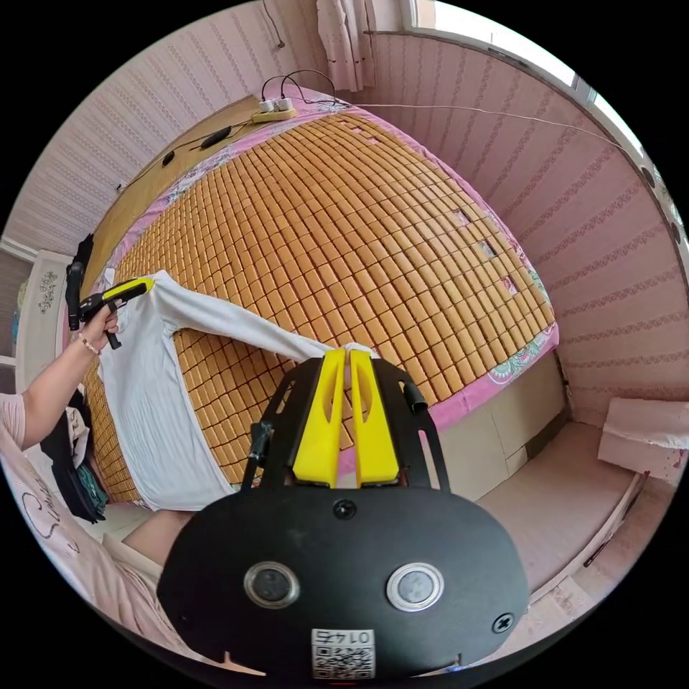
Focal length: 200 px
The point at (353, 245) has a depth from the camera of 328 millimeters.
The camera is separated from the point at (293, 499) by 46 millimeters.
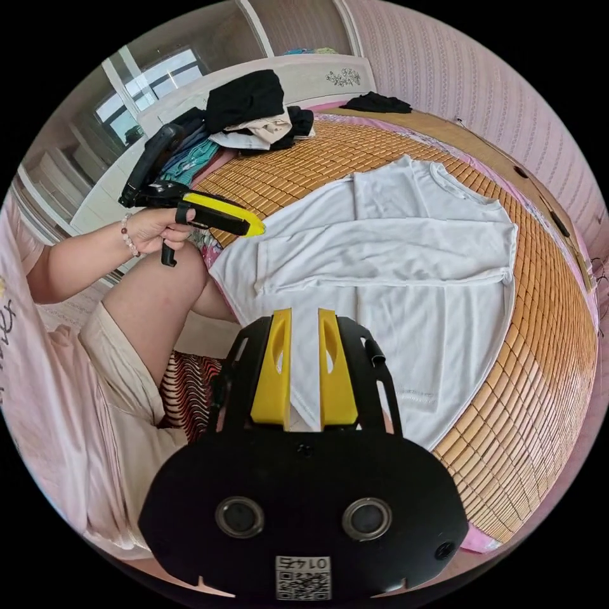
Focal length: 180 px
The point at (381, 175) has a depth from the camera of 356 millimeters.
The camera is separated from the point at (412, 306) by 235 millimeters.
